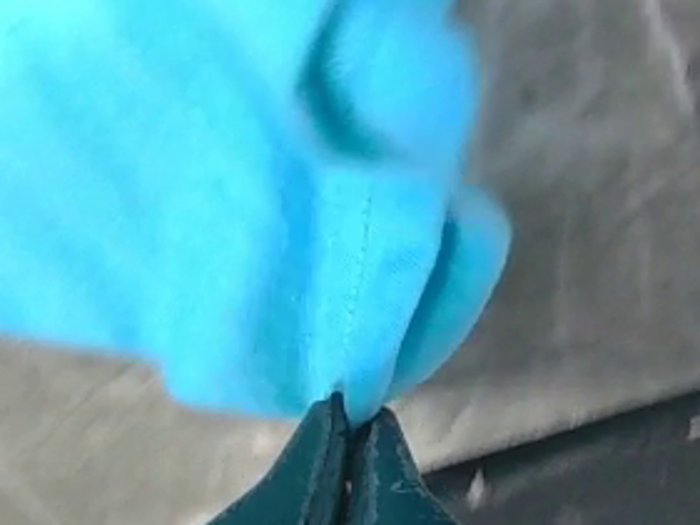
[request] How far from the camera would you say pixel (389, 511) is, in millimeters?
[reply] 98
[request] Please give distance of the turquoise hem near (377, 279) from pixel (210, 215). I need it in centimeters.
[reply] 2.7
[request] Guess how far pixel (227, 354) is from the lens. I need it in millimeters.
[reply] 155
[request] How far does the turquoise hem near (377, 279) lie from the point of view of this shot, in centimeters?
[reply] 14.2
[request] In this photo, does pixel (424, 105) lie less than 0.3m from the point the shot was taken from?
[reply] yes
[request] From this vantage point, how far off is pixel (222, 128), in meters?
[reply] 0.139
